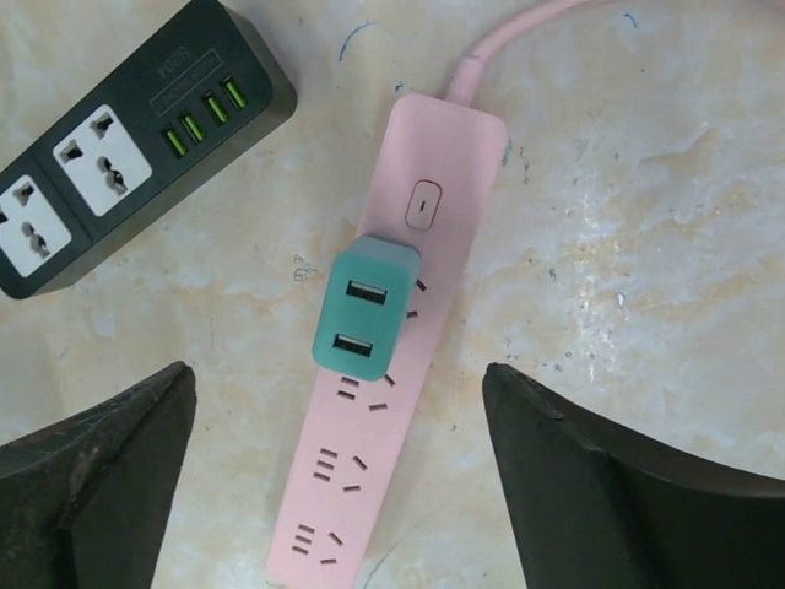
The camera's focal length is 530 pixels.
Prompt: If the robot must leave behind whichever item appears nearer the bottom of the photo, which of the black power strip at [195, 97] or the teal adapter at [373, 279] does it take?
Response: the black power strip

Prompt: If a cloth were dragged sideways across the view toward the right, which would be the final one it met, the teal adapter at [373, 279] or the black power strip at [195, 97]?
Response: the teal adapter

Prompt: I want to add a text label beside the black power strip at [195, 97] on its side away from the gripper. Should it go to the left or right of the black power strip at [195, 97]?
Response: left

